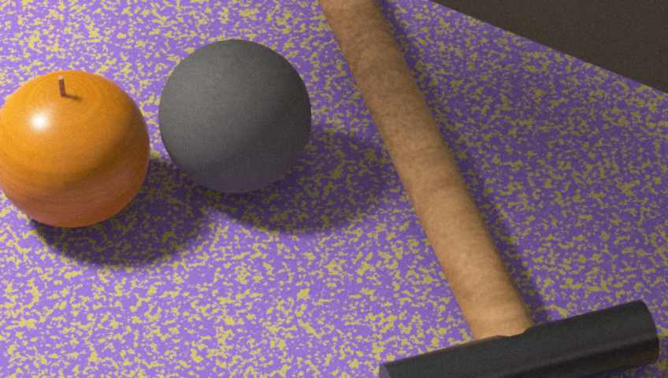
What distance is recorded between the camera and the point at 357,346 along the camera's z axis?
0.902m

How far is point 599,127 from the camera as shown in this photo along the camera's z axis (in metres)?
0.990

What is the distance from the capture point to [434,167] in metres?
0.938

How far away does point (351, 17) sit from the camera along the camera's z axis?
100.7 centimetres

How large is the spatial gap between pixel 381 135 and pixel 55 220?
15.0 cm

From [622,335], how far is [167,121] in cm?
21.4

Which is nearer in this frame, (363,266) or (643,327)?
(643,327)

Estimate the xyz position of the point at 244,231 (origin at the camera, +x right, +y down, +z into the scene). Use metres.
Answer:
(-0.039, 0.018, 0.948)

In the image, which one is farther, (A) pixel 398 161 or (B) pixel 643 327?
(A) pixel 398 161

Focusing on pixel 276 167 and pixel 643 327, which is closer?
pixel 643 327

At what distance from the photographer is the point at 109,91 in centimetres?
92.5

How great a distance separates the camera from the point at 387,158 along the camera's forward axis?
0.978m

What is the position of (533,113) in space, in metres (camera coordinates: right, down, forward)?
(0.091, -0.035, 0.997)

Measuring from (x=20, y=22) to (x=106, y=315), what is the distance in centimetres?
19.3

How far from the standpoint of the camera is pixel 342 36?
1007 millimetres

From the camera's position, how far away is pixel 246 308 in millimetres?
917

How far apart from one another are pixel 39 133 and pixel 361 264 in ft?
0.483
